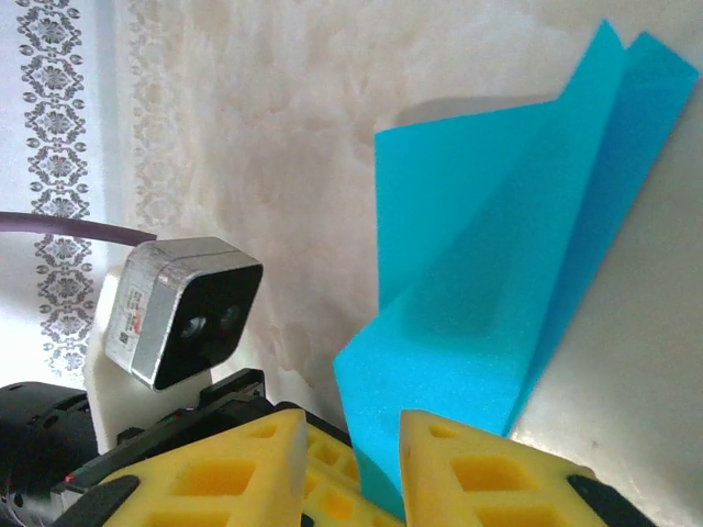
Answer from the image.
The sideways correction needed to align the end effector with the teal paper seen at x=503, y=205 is 3.7 cm to the right.
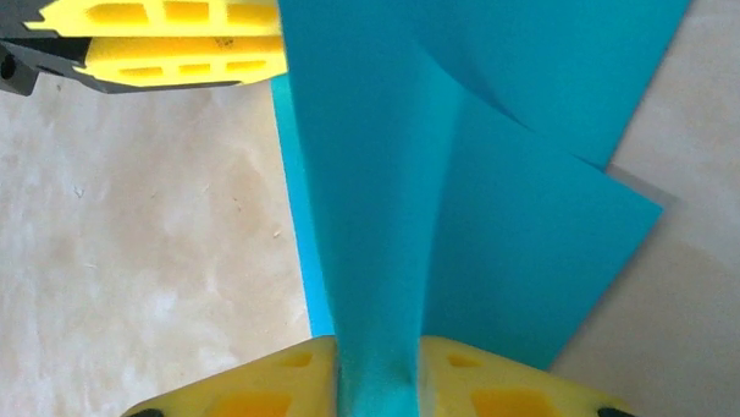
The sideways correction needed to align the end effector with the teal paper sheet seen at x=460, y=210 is 1.5 cm to the right.
